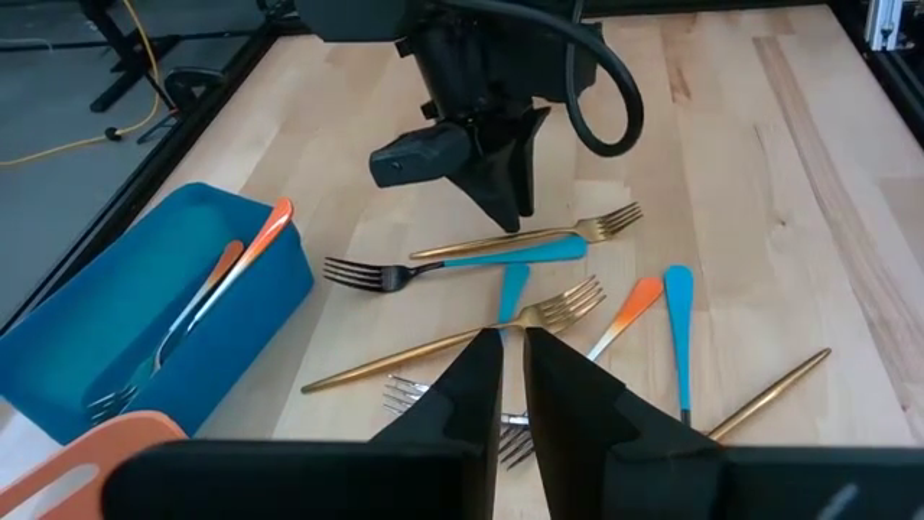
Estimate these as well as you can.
If pixels are streamed from the bottom row upward, does the gold utensil at column 553, row 315 arrive after the gold-coloured utensil at column 768, row 396?
[A] no
[B] yes
[B] yes
With only leftward moves allowed in the camera's view, which of the gold-coloured utensil at column 768, row 396 or the gold utensil at column 553, row 315 should be moved to close the gap between them?
[A] the gold utensil
[B] the gold-coloured utensil
[B] the gold-coloured utensil
Suppose something hits the gold-coloured utensil at column 768, row 396 on the side next to the gold utensil at column 553, row 315. Does the gold-coloured utensil at column 768, row 396 move right or left in the image?
[A] right
[B] left
[A] right
